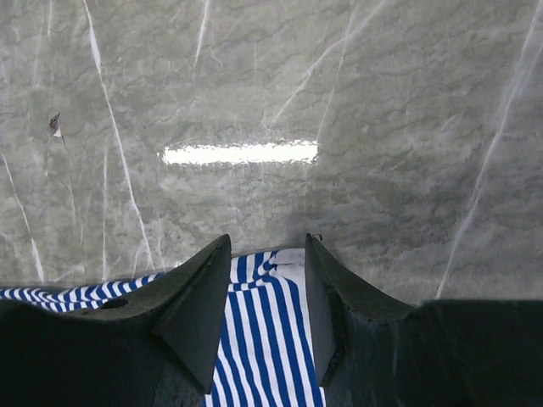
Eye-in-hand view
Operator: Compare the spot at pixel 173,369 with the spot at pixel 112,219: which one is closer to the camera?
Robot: spot at pixel 173,369
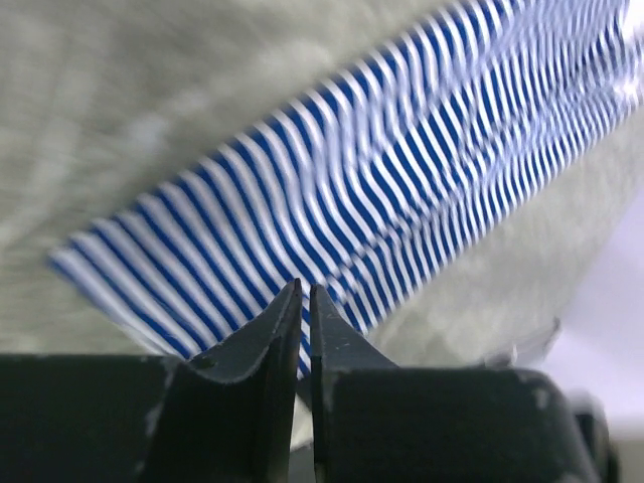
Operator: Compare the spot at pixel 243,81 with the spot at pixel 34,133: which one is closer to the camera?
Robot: spot at pixel 34,133
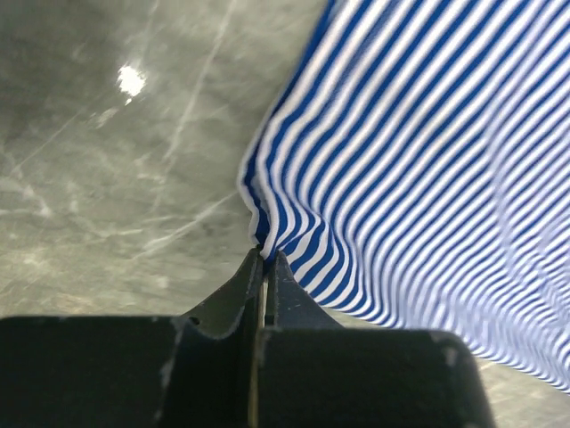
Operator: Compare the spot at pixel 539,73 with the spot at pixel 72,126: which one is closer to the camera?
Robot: spot at pixel 72,126
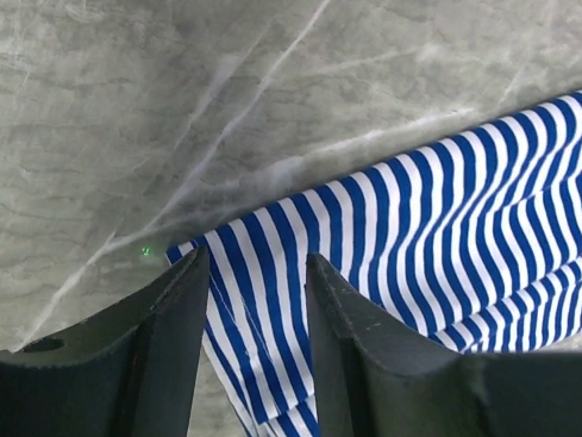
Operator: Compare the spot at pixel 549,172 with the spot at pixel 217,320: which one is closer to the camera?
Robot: spot at pixel 217,320
